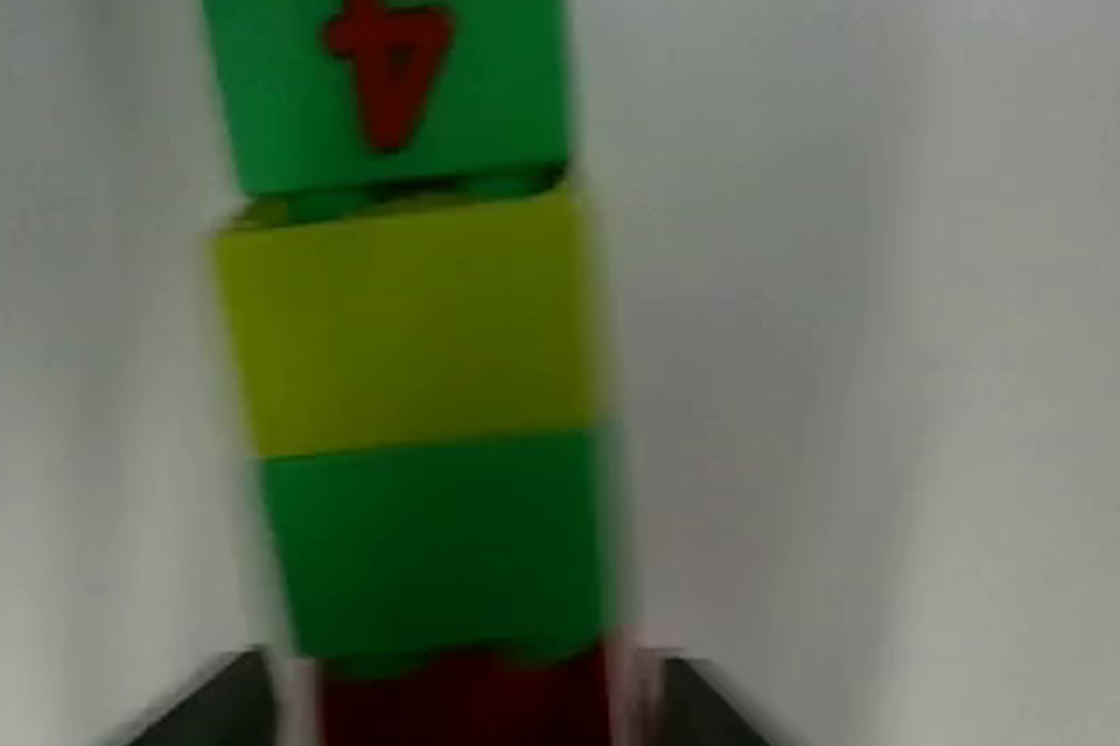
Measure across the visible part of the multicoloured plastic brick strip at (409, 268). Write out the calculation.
True size ~ 3.0 cm
Opposite edges: (221, 306), (585, 234)
Size in the image = sqrt((585 - 221)**2 + (306 - 234)**2) = 371 px
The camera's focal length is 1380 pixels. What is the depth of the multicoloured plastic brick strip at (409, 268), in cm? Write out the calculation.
Distance = focal length * true size / size in the image = 1380 * 3.0 / 371 = 11.2 cm
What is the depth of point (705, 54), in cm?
16.2
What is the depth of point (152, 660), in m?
0.191
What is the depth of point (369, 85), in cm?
11.3
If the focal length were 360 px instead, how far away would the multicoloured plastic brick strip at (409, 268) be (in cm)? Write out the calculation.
Distance = focal length * true size / size in the image = 360 * 3.0 / 371 = 2.9 cm
